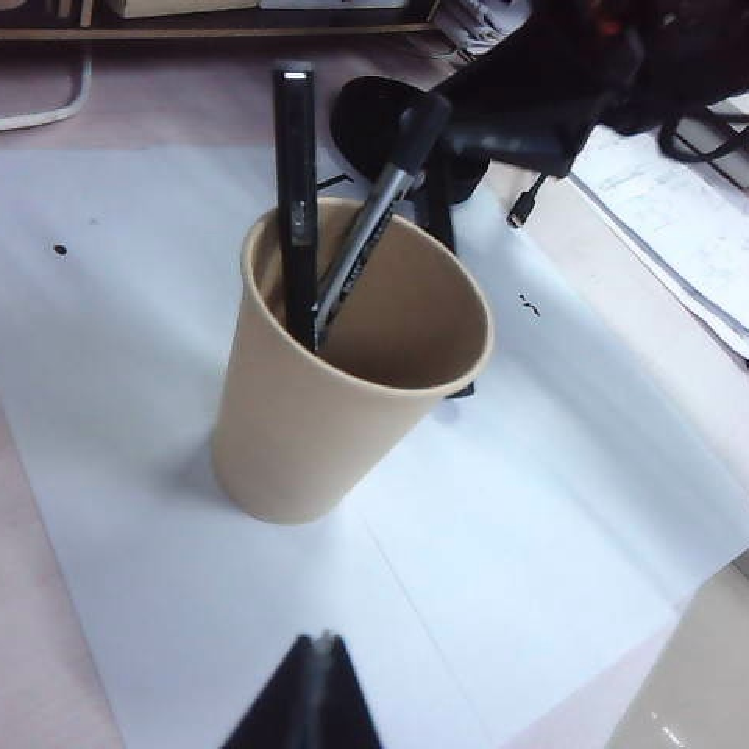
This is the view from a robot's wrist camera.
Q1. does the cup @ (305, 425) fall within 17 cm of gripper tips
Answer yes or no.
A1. Yes.

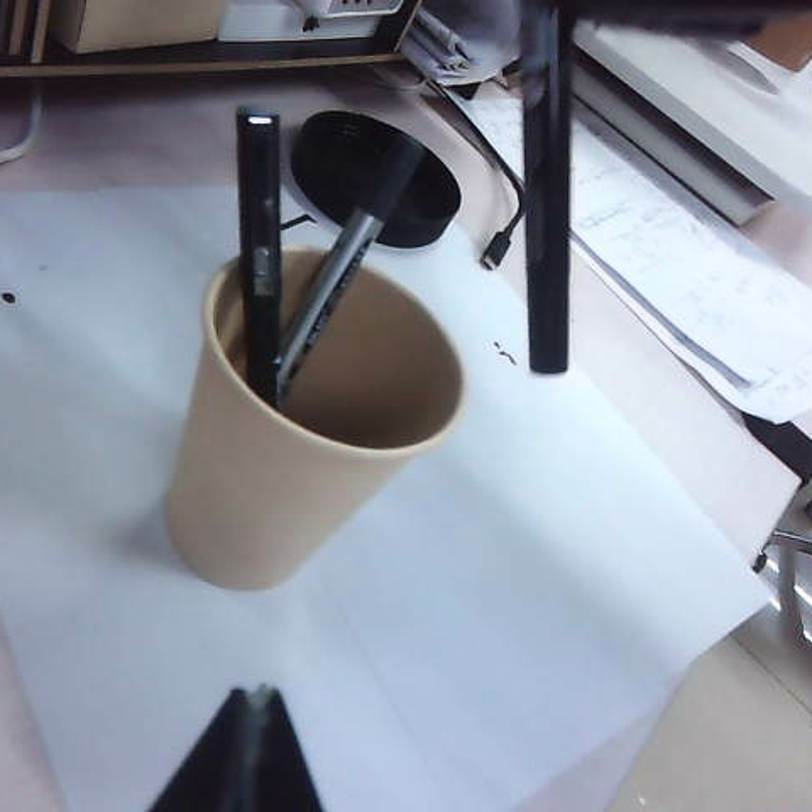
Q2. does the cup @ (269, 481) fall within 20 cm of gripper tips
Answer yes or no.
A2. Yes.

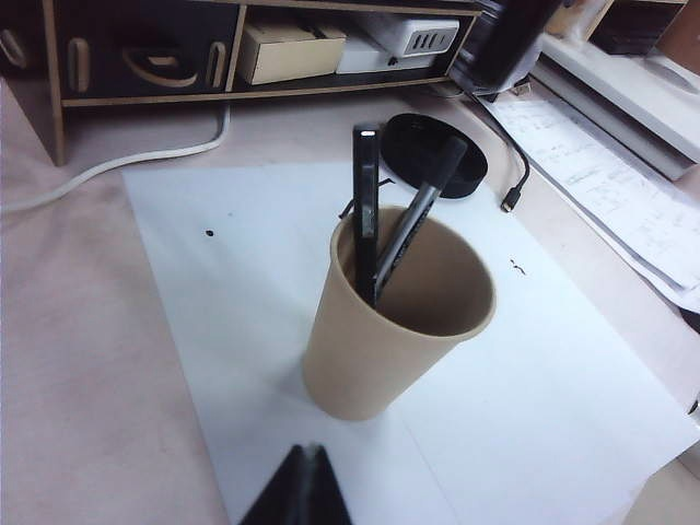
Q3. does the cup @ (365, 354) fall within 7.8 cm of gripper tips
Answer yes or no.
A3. No.

